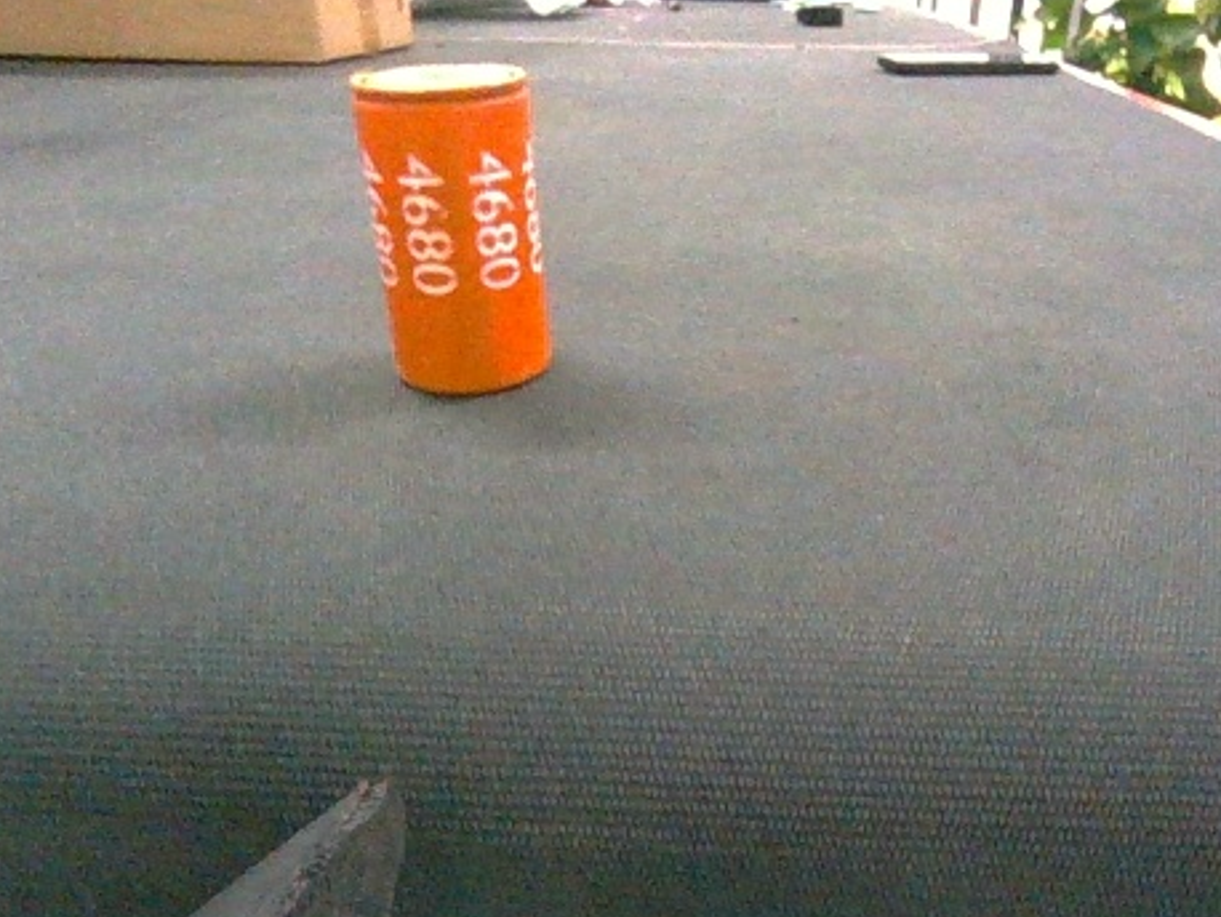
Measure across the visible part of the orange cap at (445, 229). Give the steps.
Physical size ≈ 4.4 cm
Edge pixels: (378, 237), (539, 219)
Size in pixels = sqrt((539 - 378)^2 + (237 - 219)^2) = 162 px
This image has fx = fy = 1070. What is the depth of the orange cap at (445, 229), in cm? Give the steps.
Depth = focal length * physical size / size in pixels = 1070 * 4.4 / 162 = 29.1 cm
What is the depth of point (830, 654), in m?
0.213
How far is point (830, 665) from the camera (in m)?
0.212
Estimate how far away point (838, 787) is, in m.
0.204
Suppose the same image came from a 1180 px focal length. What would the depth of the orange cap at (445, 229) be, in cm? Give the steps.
Depth = focal length * physical size / size in pixels = 1180 * 4.4 / 162 = 32.0 cm
